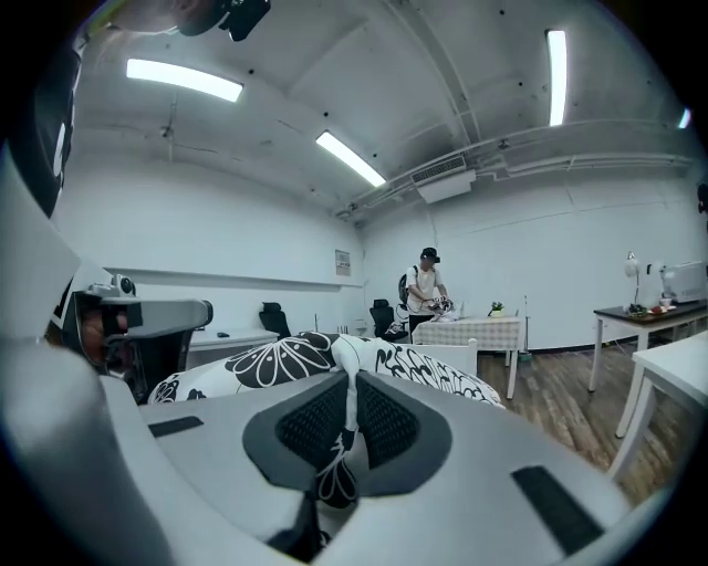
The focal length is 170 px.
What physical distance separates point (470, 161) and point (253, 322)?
4313 millimetres

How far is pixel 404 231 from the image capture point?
3.488 meters

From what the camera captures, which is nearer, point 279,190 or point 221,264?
point 221,264

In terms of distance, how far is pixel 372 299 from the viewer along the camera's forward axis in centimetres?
399.3

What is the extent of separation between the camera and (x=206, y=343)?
106.5cm

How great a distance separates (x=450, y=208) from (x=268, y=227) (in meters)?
3.380

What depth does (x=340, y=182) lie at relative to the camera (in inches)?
115.01

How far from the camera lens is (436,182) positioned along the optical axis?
2338 millimetres

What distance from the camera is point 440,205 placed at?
295.2cm

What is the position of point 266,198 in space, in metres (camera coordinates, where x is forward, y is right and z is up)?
(2.431, -1.476, 1.473)

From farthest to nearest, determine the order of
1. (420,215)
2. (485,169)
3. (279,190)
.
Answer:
(420,215) > (279,190) > (485,169)

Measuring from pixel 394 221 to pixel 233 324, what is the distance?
3.695m

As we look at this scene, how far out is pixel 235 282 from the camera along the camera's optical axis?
6.816ft

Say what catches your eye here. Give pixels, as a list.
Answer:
- cushion (277, 360)

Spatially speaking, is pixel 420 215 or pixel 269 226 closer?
pixel 269 226

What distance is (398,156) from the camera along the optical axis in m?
2.437

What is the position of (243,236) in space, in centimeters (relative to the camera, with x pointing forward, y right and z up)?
(215.3, -162.5, 73.4)

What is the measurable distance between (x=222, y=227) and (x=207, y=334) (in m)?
1.481
